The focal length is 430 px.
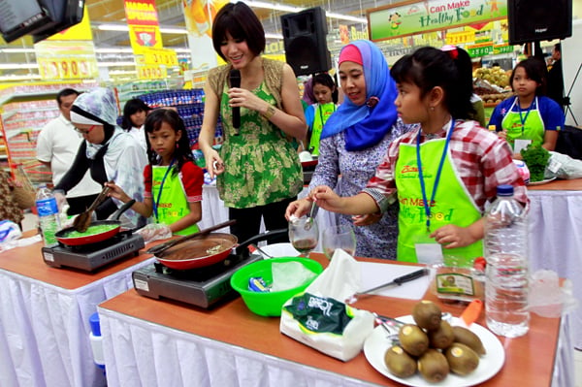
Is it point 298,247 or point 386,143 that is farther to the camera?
point 386,143

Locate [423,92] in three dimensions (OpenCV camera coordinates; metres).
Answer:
(0.43, -0.33, 1.39)

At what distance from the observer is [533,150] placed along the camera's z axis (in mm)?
2646

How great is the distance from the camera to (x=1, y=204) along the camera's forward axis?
2910 millimetres

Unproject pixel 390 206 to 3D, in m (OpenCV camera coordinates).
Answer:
(0.40, 0.05, 1.74)

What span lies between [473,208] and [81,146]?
107 inches

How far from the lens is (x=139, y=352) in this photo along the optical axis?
1333 mm

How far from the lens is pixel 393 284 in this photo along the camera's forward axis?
1272 mm

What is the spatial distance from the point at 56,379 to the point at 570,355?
1917 millimetres

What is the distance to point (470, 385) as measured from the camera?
802 mm

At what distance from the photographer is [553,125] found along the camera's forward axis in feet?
11.6

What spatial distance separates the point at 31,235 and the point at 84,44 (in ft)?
21.6

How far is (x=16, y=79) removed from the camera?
529 inches

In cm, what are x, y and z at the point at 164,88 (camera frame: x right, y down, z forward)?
(-257, -212, 866)

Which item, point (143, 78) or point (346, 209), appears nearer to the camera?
point (346, 209)

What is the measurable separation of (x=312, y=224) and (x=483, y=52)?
6480mm

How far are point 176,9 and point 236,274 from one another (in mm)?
16050

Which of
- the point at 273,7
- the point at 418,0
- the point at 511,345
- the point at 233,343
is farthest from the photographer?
the point at 273,7

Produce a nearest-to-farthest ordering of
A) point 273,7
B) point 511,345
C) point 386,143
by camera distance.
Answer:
1. point 511,345
2. point 386,143
3. point 273,7

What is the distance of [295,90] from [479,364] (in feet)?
4.83

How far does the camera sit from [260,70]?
6.59ft

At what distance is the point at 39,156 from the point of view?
3986 millimetres

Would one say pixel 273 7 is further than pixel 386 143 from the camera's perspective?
Yes
